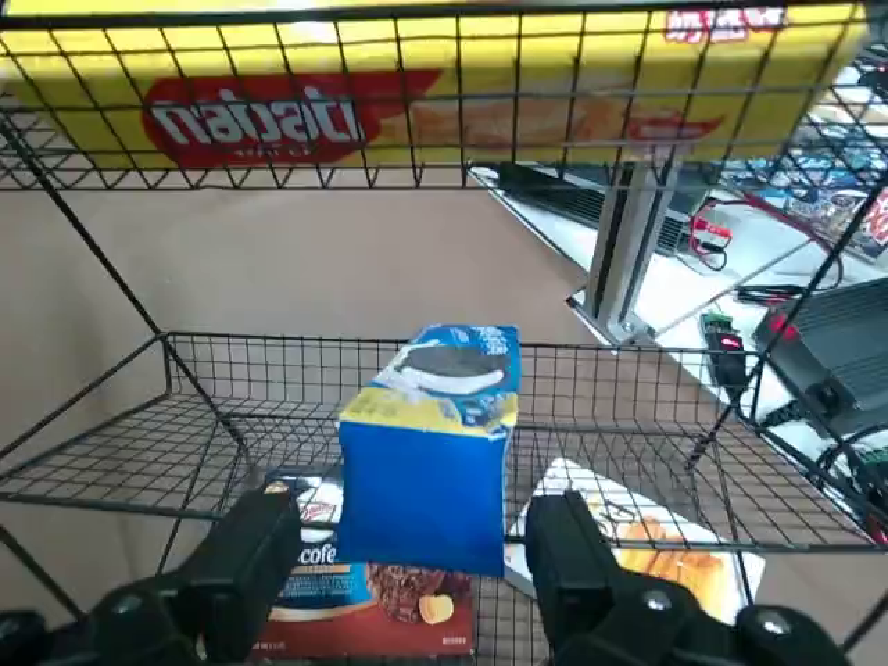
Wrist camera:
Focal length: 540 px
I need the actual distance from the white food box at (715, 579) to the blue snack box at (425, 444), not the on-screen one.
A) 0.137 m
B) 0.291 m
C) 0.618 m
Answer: B
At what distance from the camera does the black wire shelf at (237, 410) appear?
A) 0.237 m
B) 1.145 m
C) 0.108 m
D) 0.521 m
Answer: D
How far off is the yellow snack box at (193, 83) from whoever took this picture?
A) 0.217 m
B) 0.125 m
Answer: B
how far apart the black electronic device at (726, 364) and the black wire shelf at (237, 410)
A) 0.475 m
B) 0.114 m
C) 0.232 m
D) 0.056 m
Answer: A
